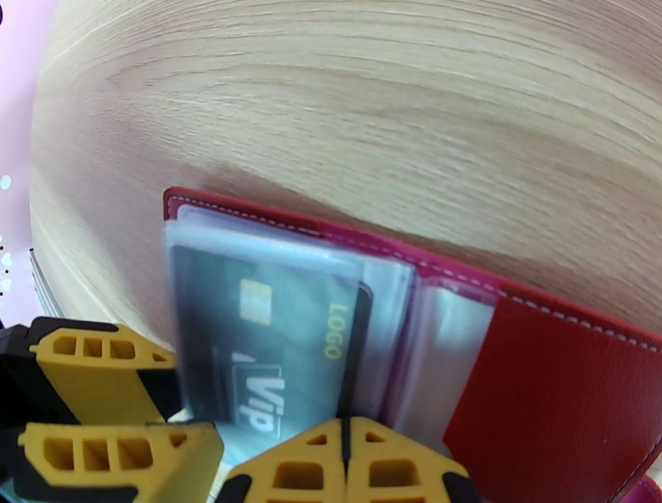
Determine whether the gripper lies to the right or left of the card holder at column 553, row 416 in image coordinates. left
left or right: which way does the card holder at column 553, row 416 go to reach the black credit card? left
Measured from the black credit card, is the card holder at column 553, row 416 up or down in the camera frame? down
